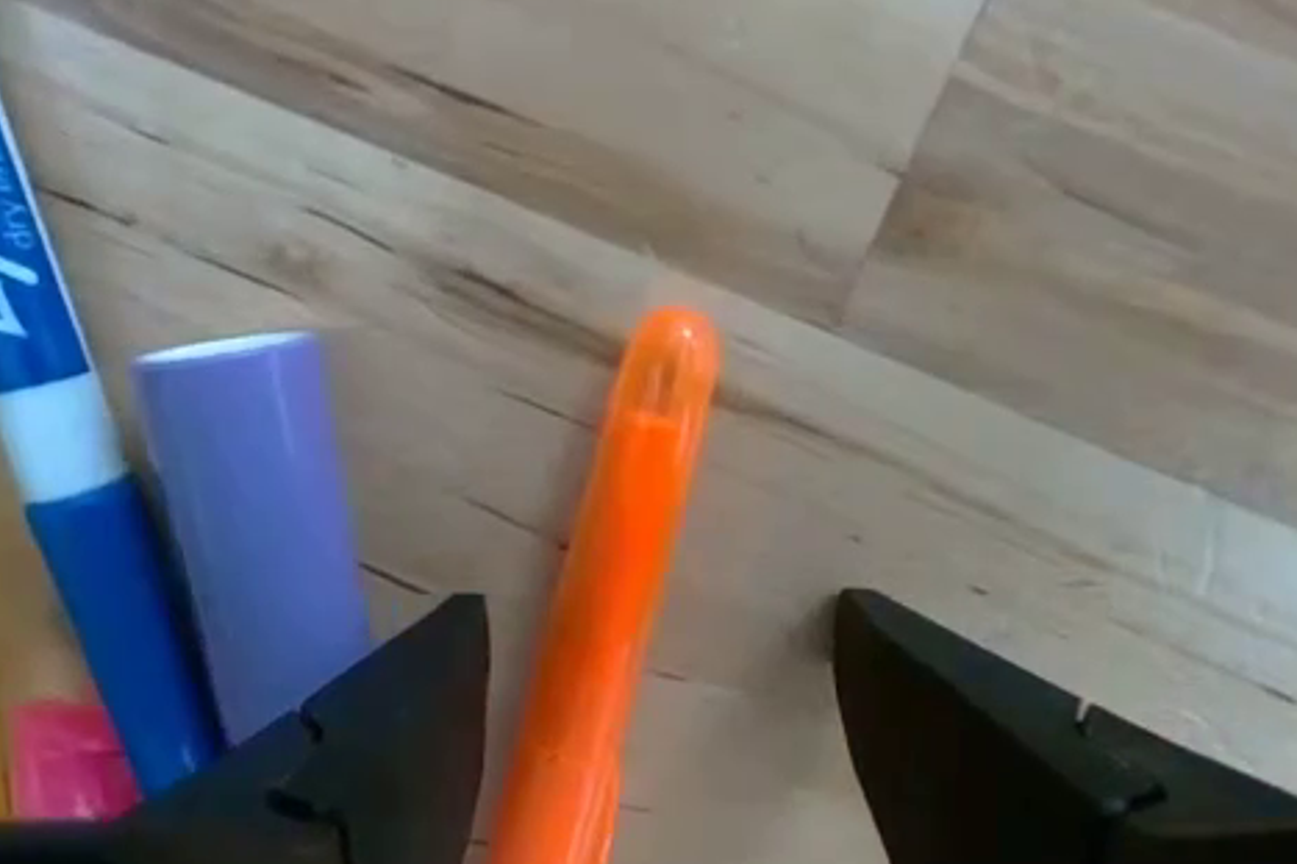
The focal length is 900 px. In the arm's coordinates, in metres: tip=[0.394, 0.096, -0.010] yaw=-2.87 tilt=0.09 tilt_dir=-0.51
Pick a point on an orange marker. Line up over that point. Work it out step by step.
Orange marker: at (604, 640)
Going straight down, the gripper lands at: (674, 626)
Error right in the image: about -0.008 m
Error up in the image: about 0.001 m
Image right, in the arm's axes = (cos(yaw), sin(yaw)) = (cos(-2.87), sin(-2.87)) = (-0.963, -0.268)
Image up, in the arm's axes = (-sin(yaw), cos(yaw)) = (0.268, -0.963)
Move = error right * image right + error up * image up = -0.008 * (-0.963, -0.268) + 0.001 * (0.268, -0.963) = (0.008, 0.001) m
Target = tip + move = (0.394, 0.096) + (0.008, 0.001) = (0.402, 0.097) m
Length of the move = sqrt(0.008^2 + 0.001^2) = 0.008 m
Lined up before the move (within 0.02 m)? 0.008 < 0.02, so yes
